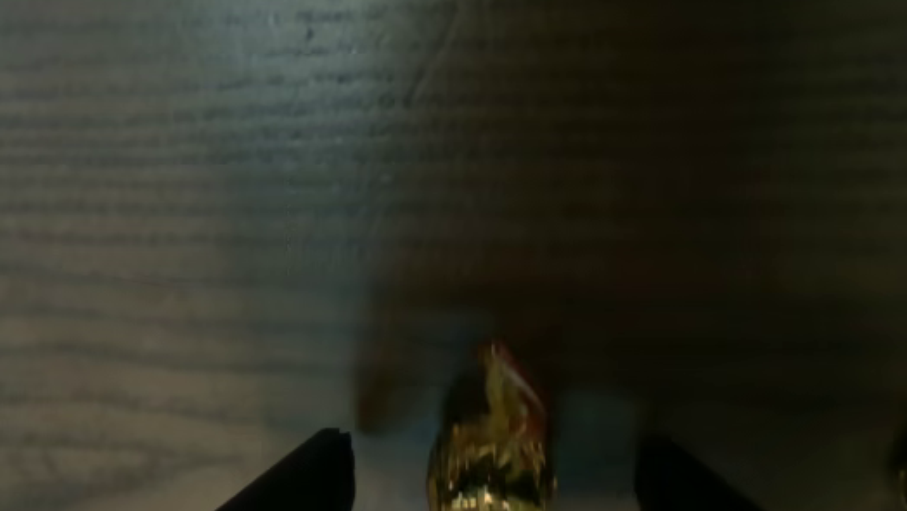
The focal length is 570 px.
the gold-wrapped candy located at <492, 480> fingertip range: 1.5 cm.
